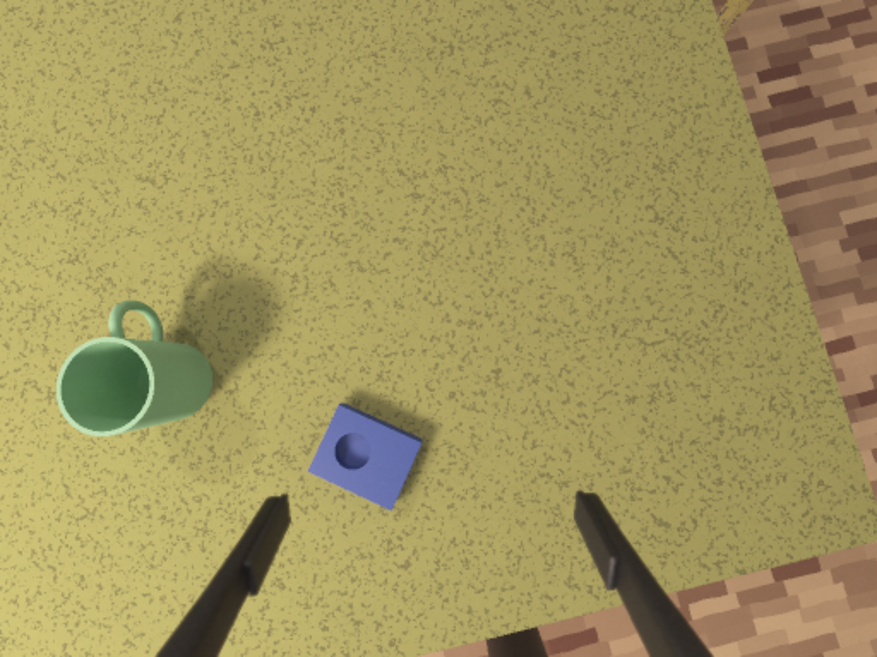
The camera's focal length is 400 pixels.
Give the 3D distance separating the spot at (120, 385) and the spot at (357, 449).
24.8 cm.
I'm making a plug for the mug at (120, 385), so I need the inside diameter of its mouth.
7.7 cm.
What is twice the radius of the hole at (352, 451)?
3.7 cm.
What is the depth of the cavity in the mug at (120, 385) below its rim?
8.8 cm.
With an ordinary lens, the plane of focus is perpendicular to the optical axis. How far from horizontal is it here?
5°.
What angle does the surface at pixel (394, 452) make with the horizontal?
0°.
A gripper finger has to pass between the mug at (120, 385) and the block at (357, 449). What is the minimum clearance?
13.5 cm.
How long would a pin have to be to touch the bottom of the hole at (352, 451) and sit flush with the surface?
1.3 cm.
